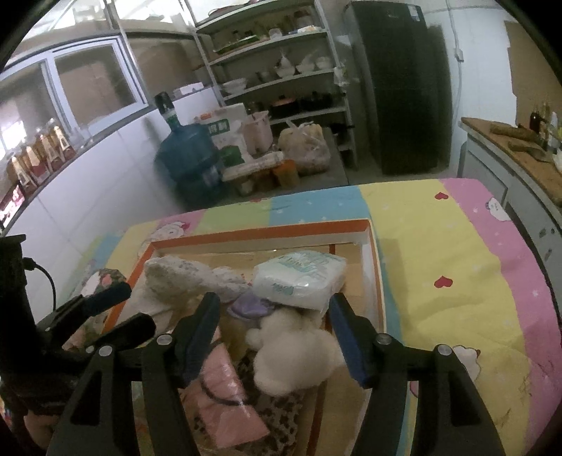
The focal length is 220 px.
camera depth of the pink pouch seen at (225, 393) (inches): 4.2
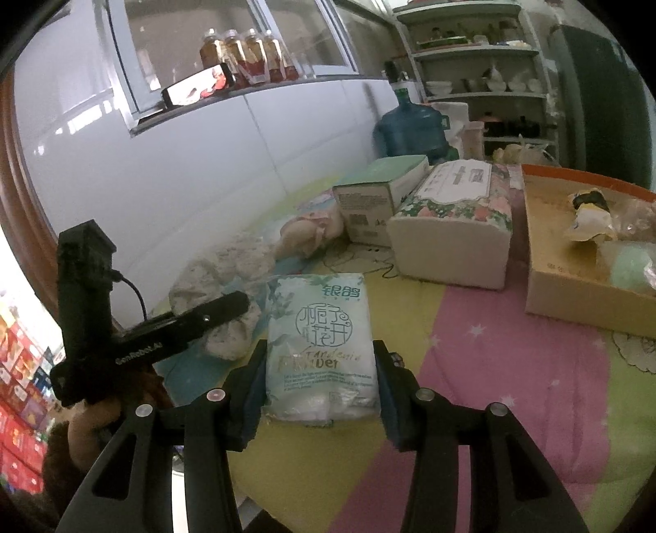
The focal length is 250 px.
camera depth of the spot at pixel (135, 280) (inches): 12.4
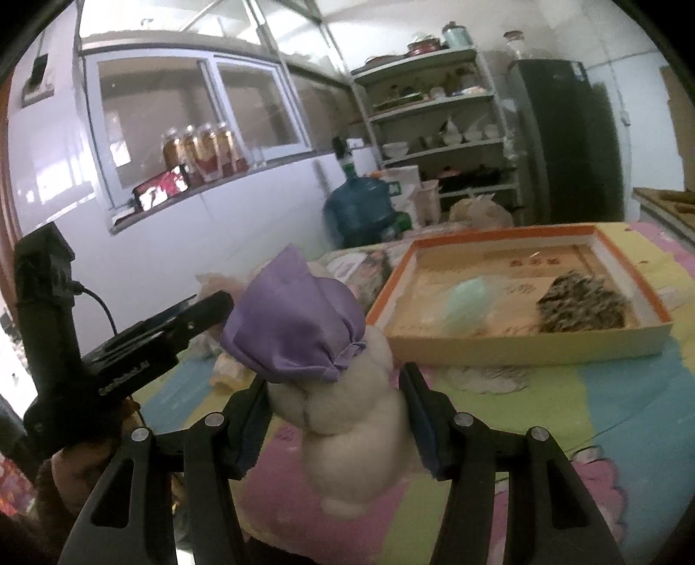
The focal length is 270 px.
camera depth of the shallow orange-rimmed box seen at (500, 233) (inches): 12.8
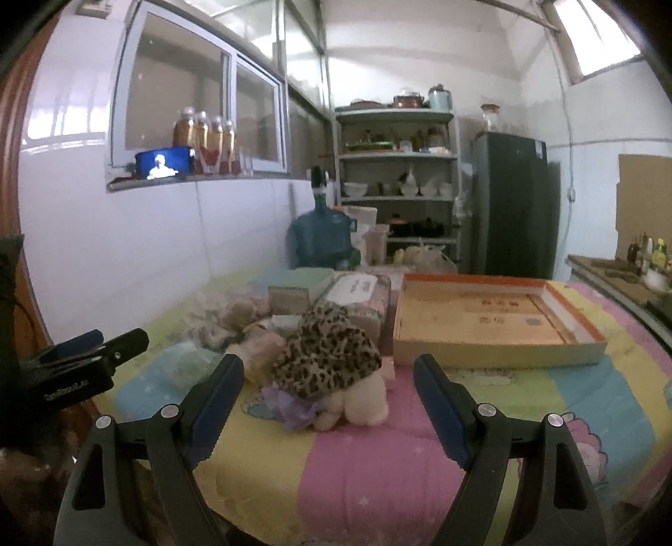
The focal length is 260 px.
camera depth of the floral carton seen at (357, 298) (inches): 12.0
